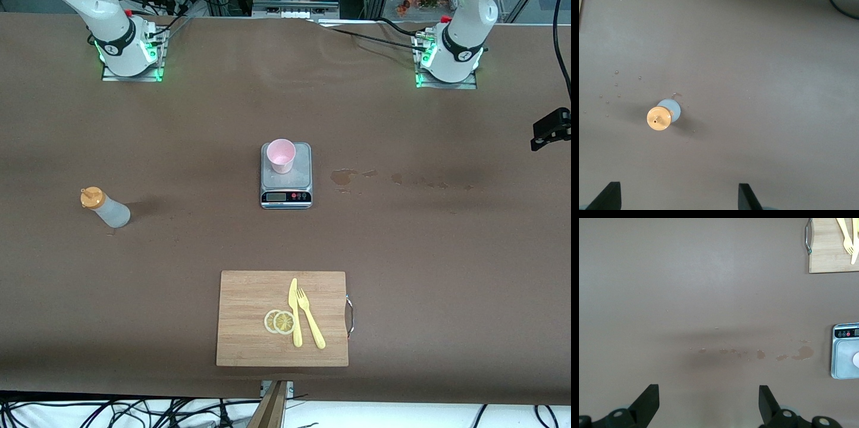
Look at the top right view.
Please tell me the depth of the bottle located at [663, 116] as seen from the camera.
43.5 centimetres
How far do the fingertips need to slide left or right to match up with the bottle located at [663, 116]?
Left by 5.3 centimetres
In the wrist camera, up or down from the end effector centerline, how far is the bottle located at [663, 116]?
Up by 2.4 centimetres
